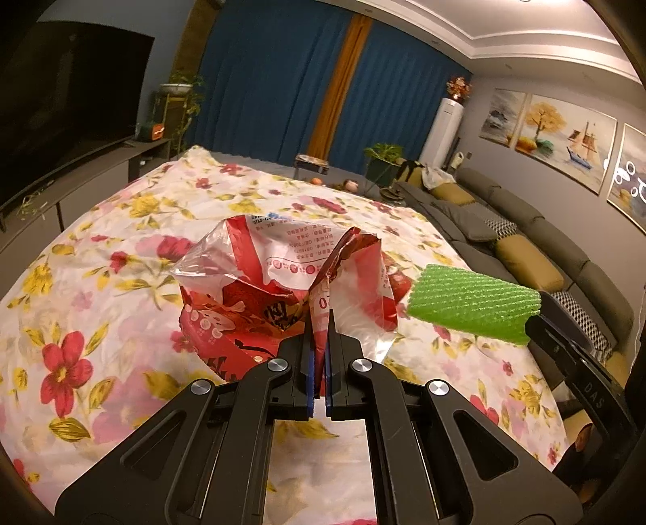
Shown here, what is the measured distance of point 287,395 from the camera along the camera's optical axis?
7.0cm

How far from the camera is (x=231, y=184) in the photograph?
1.628ft

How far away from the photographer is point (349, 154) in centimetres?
310.0

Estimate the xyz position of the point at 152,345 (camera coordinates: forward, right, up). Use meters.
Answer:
(0.169, -0.147, -0.078)

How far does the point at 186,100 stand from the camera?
1600mm

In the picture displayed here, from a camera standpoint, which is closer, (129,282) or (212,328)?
(212,328)

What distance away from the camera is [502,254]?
60.53 inches

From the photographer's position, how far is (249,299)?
0.128m

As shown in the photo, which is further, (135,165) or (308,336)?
(135,165)

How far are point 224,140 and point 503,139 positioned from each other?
11.401ft

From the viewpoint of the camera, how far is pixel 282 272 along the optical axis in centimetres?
14.1

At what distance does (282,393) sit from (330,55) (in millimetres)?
3411

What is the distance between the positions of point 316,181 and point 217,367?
4.047 feet

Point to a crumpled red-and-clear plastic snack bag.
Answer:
(283, 283)

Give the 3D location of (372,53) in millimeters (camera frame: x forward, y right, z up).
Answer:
(2304, 677, 2636)

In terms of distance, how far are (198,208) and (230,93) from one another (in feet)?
9.887

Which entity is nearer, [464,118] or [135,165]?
[135,165]

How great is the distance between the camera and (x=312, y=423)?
16.4cm
